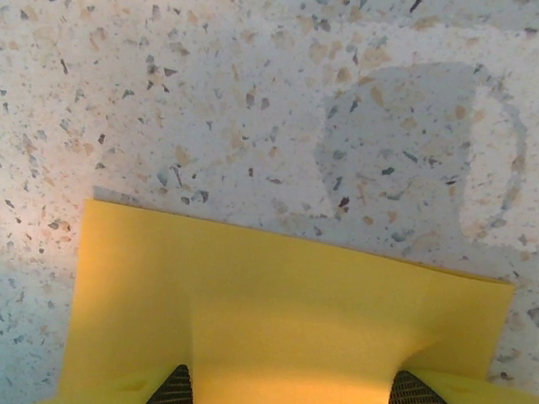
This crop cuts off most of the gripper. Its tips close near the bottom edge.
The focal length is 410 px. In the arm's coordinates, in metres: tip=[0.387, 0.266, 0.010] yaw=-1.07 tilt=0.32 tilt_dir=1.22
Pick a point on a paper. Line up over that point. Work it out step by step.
Paper: pixel (289, 281)
Going straight down, the gripper lands at: (298, 377)
Offset right in the picture ≈ -0.003 m
Offset up in the picture ≈ 0.024 m
Picture right, in the arm's axes = (cos(yaw), sin(yaw)) = (cos(-1.07), sin(-1.07)) = (0.480, -0.877)
Picture up, in the arm's axes = (-sin(yaw), cos(yaw)) = (0.877, 0.480)
Move = offset right · picture right + offset up · picture up = -0.003 · (0.480, -0.877) + 0.024 · (0.877, 0.480) = (0.020, 0.014) m
New position = tip + move = (0.387, 0.266) + (0.020, 0.014) = (0.407, 0.280) m
Length of the move = √(0.020² + 0.014²) = 0.024 m
Already lined up (within 0.02 m)? 0.024 ≥ 0.02, so no
